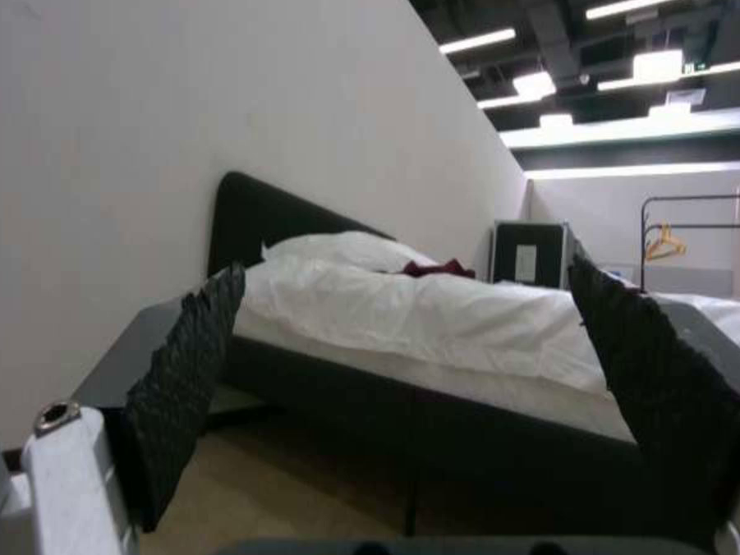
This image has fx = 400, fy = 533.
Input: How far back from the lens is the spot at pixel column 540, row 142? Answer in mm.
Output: 6592 mm.
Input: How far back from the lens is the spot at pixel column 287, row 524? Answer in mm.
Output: 1041 mm.
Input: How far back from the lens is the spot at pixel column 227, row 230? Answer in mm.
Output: 1589 mm.
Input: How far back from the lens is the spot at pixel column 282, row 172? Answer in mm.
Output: 1814 mm.
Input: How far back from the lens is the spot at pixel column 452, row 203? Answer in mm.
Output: 3315 mm.
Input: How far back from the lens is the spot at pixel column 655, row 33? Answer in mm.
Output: 4742 mm.
